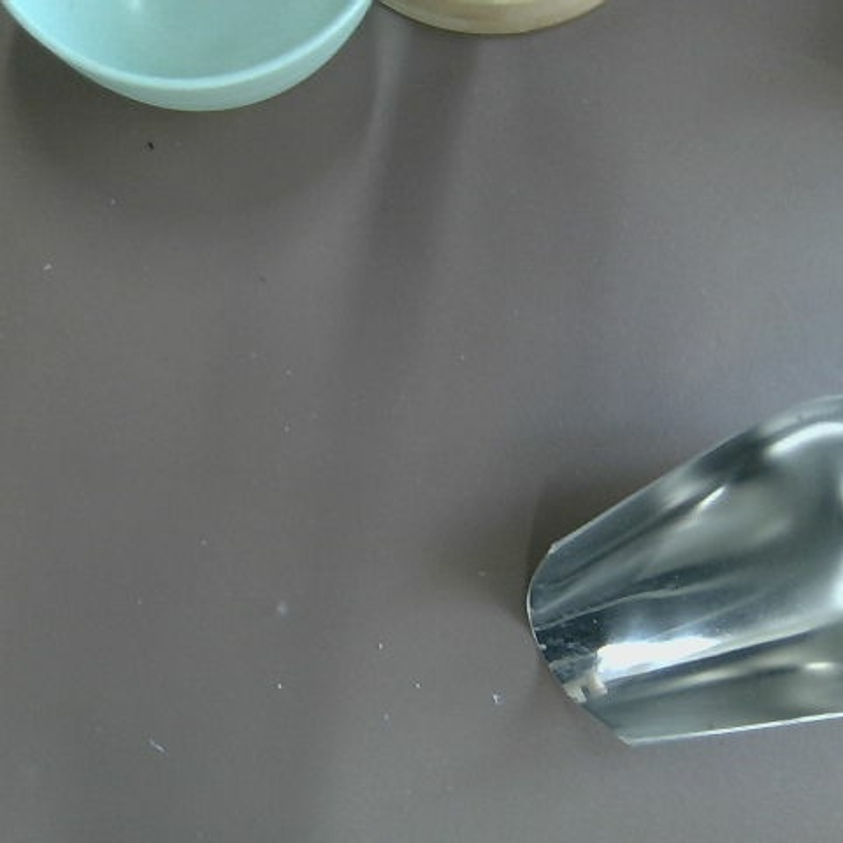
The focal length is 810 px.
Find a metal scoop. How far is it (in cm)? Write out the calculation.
Pixel: (752, 573)
Opposite edges: (717, 445), (757, 727)
Apparent span = √((757 − 717)² + (727 − 445)²) = 285 px
Physical span ≈ 9.3 cm
Depth = focal length × physical span / apparent span = 810 × 9.3 / 285 = 26.4 cm
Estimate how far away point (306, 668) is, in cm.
28.6
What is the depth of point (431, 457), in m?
0.291
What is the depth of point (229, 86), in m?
0.247
